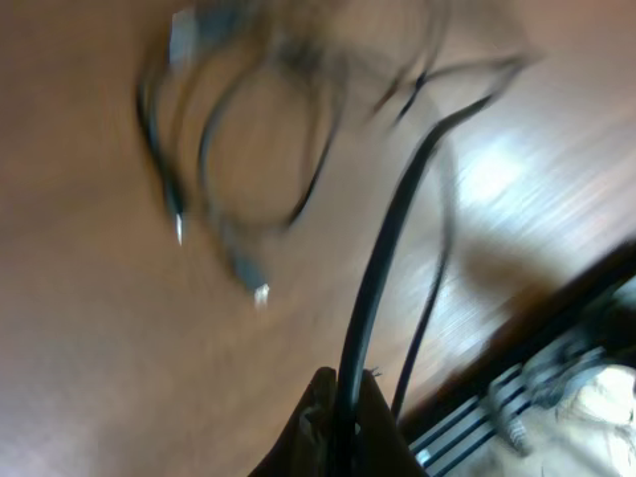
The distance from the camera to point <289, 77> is 10.7in.
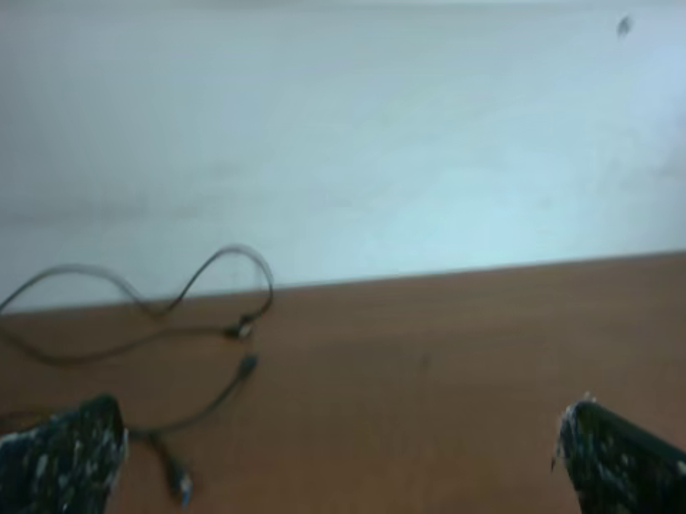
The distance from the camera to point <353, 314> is 23.1in.
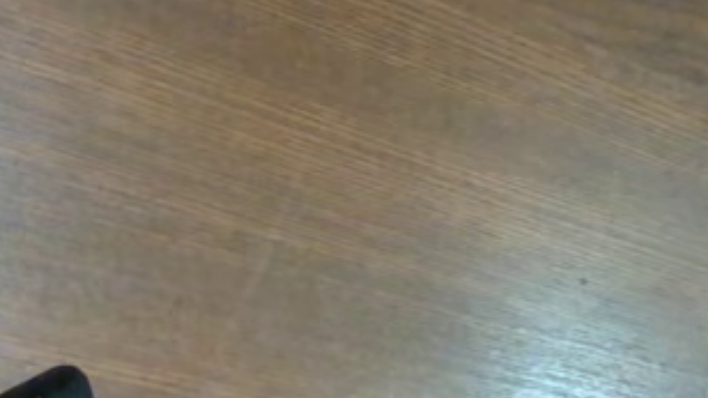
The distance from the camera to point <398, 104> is 9.7in.
